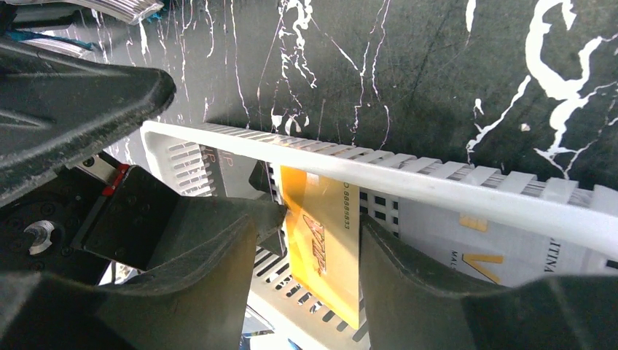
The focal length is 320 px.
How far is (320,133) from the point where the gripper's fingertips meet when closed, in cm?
4.2

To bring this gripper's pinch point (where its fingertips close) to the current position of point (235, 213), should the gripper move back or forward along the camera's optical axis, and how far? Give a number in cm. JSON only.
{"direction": "forward", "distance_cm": 2.7}

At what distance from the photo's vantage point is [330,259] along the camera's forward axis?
15.5 centimetres

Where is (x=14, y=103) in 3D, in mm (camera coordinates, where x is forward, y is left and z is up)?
(97, 91, 23)

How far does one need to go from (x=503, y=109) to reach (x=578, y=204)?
0.117 feet

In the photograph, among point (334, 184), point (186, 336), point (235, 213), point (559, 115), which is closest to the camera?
point (186, 336)

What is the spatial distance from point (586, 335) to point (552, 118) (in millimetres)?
78

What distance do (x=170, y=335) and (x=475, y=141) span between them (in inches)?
4.05

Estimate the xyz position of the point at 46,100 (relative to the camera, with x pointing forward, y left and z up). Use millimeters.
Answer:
(96, 81, 24)

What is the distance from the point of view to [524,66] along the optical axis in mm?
88

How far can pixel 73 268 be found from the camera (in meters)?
0.158

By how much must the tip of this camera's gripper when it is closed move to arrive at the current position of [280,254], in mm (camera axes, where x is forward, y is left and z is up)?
(67, 18, -33)

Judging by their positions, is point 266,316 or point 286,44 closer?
point 286,44

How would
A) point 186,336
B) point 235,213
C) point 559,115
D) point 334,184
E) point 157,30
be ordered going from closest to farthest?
1. point 186,336
2. point 559,115
3. point 334,184
4. point 235,213
5. point 157,30

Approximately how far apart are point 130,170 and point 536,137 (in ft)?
0.601

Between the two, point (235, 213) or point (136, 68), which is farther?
point (235, 213)

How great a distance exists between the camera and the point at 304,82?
151 millimetres

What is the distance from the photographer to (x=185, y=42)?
0.218 metres

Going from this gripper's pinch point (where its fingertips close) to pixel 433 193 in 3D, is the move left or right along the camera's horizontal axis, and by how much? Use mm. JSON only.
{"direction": "right", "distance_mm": 37}

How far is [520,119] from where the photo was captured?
0.094 meters

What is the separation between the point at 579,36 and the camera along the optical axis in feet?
0.257

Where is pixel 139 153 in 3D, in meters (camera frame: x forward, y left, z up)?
(0.397, 0.215, 0.031)

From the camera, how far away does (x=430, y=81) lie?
109mm

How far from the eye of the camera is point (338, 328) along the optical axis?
0.159m

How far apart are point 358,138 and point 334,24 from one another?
0.048m

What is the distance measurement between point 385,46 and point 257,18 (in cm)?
7.6
